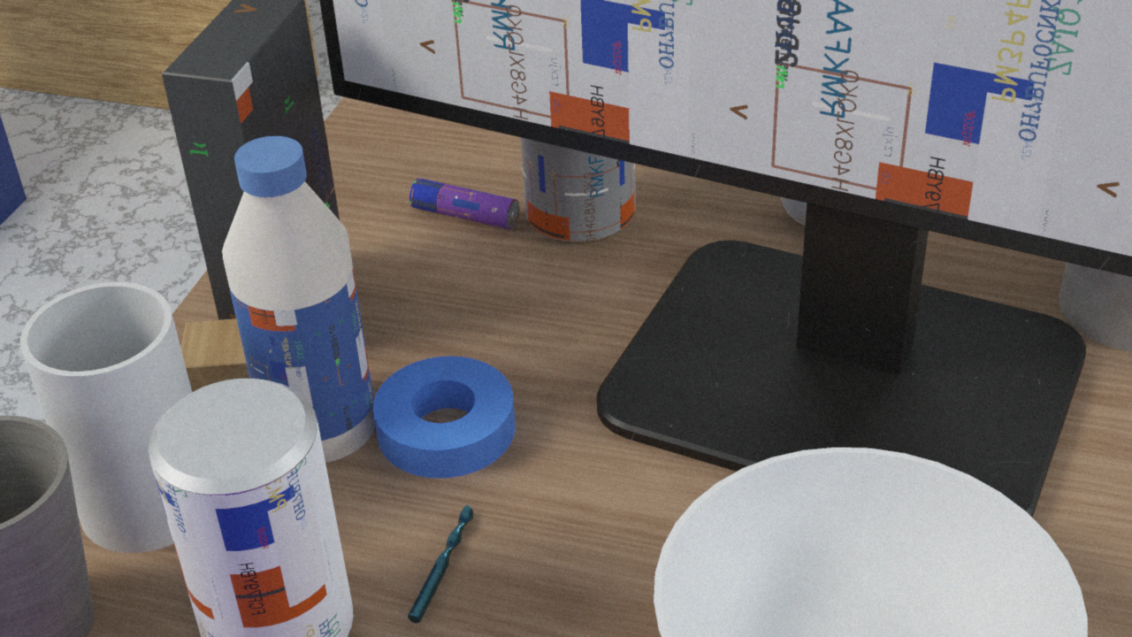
Grasp planning: width of the roll of tape located at (450, 439)?
Answer:
69 millimeters
I need to know which of the mug located at (109, 402) and the battery located at (464, 203) is farther from the camera.
Answer:
the battery
What is the depth value of the monitor located at (869, 175)?
Answer:
705 millimeters
